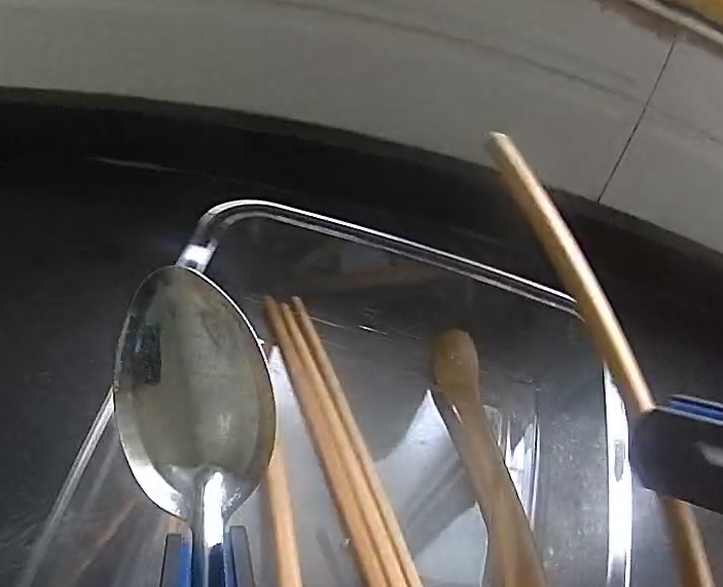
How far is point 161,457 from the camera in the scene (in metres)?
0.124

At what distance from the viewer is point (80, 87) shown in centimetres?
34.7

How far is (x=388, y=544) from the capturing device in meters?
0.235

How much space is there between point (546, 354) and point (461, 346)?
48 mm

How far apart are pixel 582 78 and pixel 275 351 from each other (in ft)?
0.743

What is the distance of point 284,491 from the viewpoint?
24.2 cm

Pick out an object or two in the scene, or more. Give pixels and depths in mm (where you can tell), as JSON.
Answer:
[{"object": "clear tray", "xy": [554, 302]}, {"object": "metal spoon", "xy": [194, 396], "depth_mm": 126}]

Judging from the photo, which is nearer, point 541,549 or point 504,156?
point 504,156

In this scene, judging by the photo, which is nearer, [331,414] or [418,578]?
[418,578]

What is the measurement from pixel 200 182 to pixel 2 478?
0.697ft

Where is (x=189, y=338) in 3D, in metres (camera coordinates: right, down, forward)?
(-0.036, 0.009, 0.129)

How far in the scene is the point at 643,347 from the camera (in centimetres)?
36.6

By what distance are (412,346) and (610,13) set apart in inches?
8.25

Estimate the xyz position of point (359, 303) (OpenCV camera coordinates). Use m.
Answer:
(-0.001, 0.005, 0.312)

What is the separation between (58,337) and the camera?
27.3 centimetres

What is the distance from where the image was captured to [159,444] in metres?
0.125

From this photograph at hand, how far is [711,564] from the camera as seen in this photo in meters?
0.277

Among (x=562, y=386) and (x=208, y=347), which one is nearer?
(x=208, y=347)
